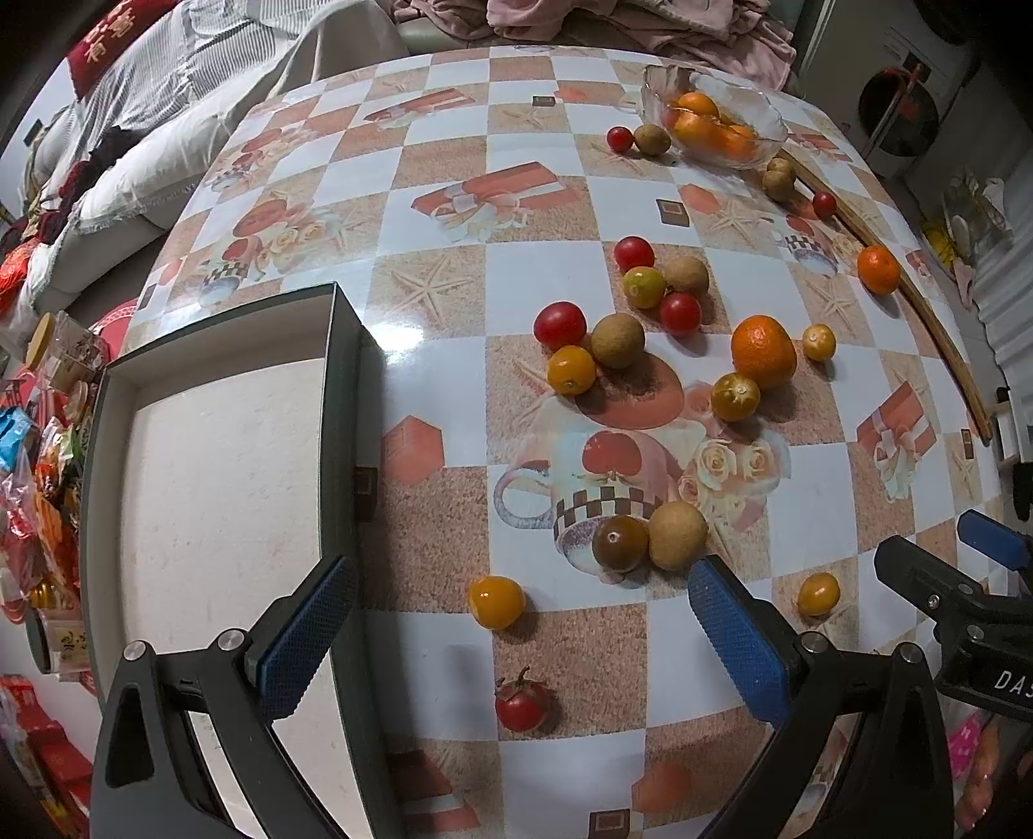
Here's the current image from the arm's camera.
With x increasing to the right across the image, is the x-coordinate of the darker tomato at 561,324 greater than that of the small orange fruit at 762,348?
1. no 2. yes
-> 1.
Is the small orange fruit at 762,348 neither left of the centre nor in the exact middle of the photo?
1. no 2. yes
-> 2.
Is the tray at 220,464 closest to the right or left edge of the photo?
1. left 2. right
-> 1.
